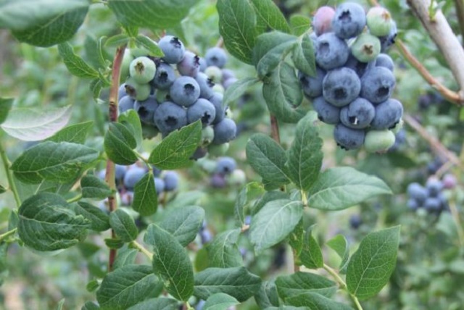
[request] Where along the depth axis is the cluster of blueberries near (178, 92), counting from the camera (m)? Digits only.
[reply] 0.436
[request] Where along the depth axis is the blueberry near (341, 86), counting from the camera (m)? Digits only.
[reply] 0.419
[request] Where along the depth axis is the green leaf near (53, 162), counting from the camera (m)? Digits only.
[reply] 0.397
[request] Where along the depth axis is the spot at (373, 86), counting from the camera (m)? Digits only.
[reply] 0.425
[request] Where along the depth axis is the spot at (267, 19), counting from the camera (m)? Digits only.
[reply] 0.437
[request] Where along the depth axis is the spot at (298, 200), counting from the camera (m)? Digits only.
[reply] 0.403
